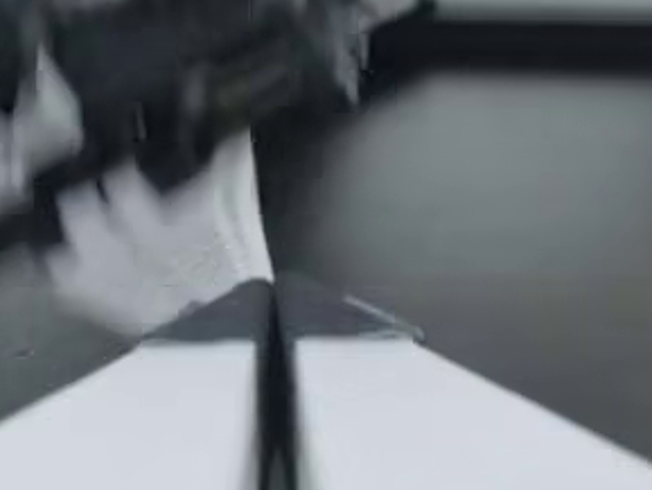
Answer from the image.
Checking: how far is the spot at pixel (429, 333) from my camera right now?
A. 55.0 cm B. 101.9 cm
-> A
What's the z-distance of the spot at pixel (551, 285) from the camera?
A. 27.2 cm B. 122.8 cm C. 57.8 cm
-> C
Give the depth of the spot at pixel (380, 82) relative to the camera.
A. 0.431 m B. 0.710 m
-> B
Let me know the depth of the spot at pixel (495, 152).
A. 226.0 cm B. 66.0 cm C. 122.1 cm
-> B
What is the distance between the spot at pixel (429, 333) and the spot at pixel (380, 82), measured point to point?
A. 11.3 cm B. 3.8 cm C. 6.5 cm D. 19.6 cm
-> D
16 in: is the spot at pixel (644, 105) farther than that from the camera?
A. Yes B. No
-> A
